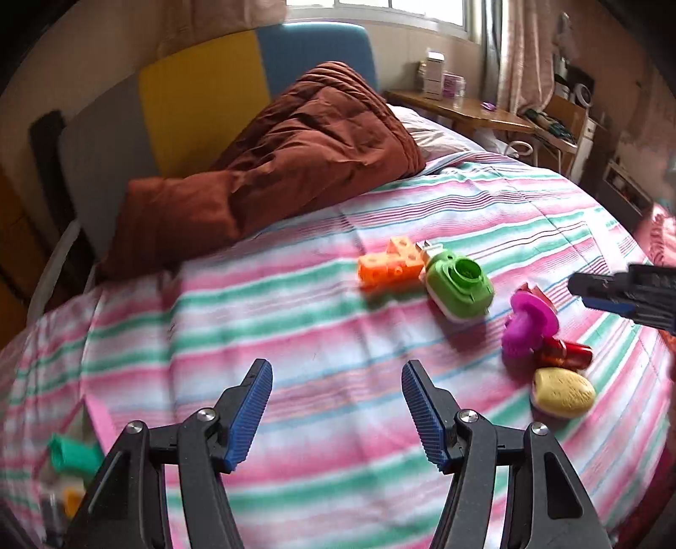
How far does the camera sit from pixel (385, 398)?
From the viewpoint of this photo, pixel (385, 398) is 17.0 cm away.
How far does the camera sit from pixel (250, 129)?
From the viewpoint of this photo, pixel (250, 129) is 42.0 cm away.
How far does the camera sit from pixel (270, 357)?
From the viewpoint of this photo, pixel (270, 357) is 19.2 cm away.
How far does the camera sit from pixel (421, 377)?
From the viewpoint of this photo, pixel (421, 377) is 9.7 cm away.
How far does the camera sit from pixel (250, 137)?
From the viewpoint of this photo, pixel (250, 137) is 41.2 cm away.
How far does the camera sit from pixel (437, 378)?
From the viewpoint of this photo, pixel (437, 378) is 17.6 cm away.
